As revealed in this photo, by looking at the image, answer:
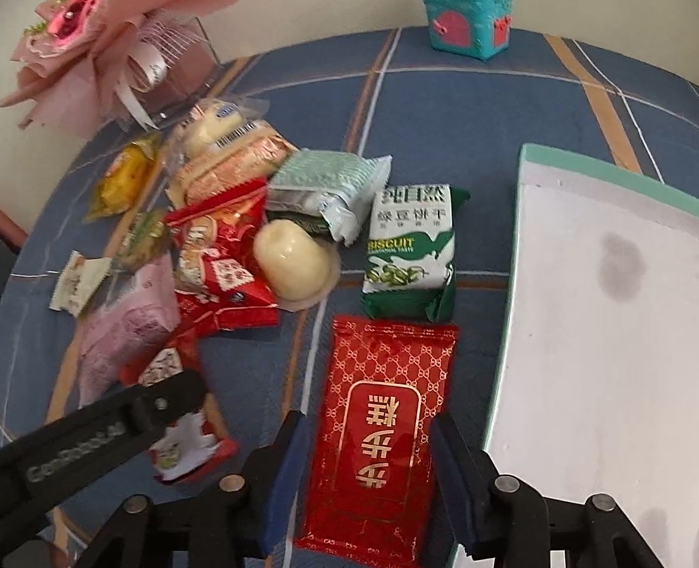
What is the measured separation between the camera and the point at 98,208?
272 mm

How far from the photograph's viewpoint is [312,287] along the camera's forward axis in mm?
180

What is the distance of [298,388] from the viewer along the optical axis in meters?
0.161

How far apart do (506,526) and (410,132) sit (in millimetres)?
243

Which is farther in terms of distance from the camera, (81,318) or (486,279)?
(81,318)

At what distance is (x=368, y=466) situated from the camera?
0.125m

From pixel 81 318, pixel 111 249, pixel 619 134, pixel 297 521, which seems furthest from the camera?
pixel 111 249

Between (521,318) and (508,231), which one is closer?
(521,318)

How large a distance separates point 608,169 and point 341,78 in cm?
25.5

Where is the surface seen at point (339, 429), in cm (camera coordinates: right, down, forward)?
(-0.5, 6.3, 13.7)

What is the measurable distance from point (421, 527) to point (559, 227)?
172mm

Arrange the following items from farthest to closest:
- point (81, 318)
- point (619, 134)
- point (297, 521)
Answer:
point (81, 318) → point (619, 134) → point (297, 521)

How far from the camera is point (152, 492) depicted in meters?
0.149

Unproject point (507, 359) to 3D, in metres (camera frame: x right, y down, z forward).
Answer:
(0.073, 0.034, 0.141)

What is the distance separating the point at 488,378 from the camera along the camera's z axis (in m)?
0.141

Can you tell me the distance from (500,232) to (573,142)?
0.380ft

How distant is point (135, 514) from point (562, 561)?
16.5 cm

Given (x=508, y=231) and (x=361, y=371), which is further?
(x=508, y=231)

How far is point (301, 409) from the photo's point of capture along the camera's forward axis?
15.5 cm

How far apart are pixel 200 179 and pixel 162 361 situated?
0.127 meters

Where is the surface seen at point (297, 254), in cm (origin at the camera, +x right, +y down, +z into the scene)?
(-2.6, -1.5, 16.6)

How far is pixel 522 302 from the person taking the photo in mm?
151

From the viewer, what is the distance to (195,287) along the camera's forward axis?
16.2 centimetres
